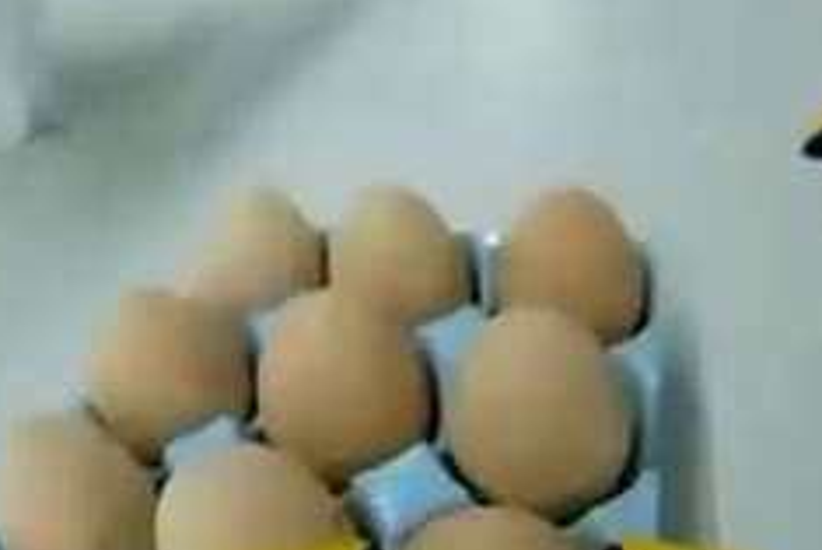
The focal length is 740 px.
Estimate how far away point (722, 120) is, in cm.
33.8
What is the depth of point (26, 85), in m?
0.41
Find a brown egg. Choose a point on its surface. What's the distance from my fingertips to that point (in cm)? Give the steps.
Where the fingertips would meet: pixel (464, 485), depth ≈ 12.4 cm
Brown egg: pixel (536, 411), depth ≈ 14.0 cm
Forward = object depth - fingertip depth = 14.0 - 12.4 = 1.6 cm
Right of the fingertips ≈ 1.4 cm
Down from the fingertips ≈ -0.9 cm
Distance = √(forward² + right² + down²) = √(1.6² + 1.4² + (-0.9)²) = 2.3 cm
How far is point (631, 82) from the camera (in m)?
0.38
